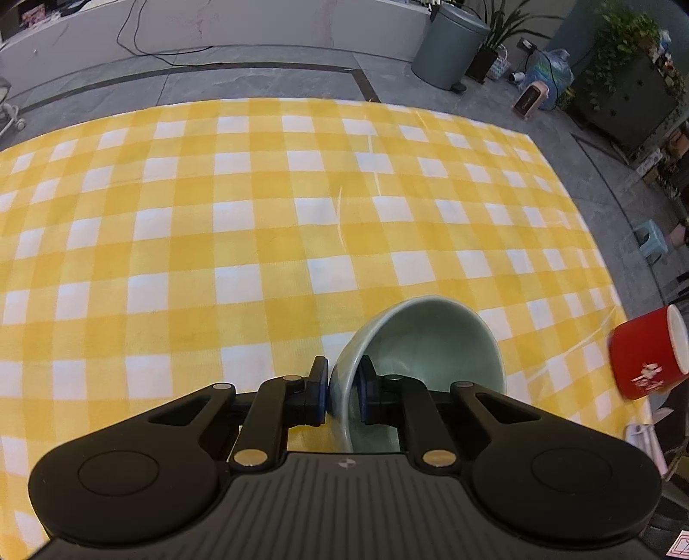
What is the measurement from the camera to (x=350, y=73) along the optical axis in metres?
1.079

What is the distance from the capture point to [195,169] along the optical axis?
0.747 ft

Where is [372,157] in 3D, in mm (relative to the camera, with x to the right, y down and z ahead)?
(25, -122, 283)

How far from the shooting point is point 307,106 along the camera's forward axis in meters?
0.296

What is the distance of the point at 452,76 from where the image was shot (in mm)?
1176

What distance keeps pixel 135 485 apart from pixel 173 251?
0.181 meters

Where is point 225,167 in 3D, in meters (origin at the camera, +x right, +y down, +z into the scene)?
(-0.097, -0.097, 0.235)

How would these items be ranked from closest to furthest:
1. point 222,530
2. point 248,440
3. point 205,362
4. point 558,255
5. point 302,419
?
point 222,530 → point 248,440 → point 302,419 → point 205,362 → point 558,255

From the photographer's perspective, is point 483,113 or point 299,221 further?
point 483,113

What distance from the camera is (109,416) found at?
5.54 inches

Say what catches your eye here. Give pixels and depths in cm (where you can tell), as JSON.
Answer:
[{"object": "pale green bowl", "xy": [424, 345], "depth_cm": 17.3}, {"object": "red mug", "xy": [646, 358]}, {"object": "small blue stool", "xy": [650, 239]}, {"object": "yellow checked tablecloth", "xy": [215, 216], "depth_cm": 21.5}, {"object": "grey bin", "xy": [452, 43], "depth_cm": 101.6}]

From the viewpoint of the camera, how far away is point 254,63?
976 millimetres

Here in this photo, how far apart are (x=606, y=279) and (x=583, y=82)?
2392 mm

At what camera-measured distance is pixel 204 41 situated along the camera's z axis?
3.096 feet

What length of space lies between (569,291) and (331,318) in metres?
0.262

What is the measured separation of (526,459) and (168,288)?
0.669ft

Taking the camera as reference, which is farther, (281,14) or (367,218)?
(281,14)

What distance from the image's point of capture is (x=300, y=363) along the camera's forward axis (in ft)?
0.617
